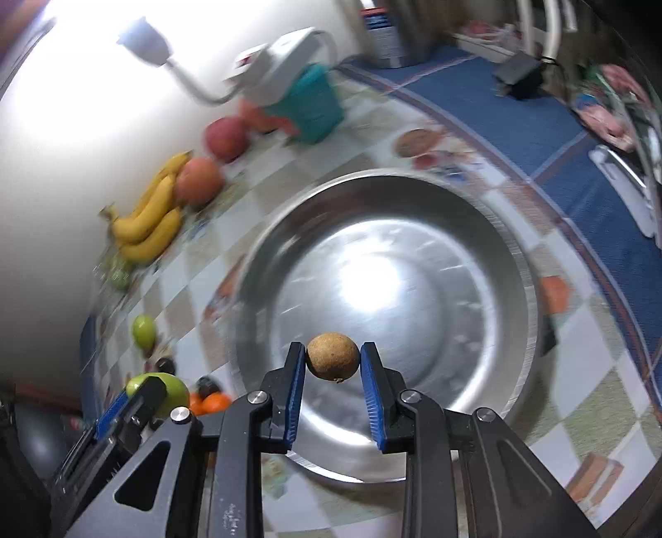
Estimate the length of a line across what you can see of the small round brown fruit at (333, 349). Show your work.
Real size: about 2.4 cm
Opposite edges: (333, 380), (334, 332)
Apparent size = sqrt((334 - 333)^2 + (380 - 332)^2) = 48 px
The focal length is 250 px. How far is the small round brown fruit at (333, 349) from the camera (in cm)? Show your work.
Distance from the camera = focal length * real size / apparent size = 250 * 2.4 / 48 = 12.5 cm
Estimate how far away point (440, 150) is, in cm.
20.9
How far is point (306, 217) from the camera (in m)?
0.22
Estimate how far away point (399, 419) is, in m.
0.07
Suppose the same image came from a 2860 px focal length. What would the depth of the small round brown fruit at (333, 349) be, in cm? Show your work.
Distance from the camera = focal length * real size / apparent size = 2860 * 2.4 / 48 = 143.0 cm
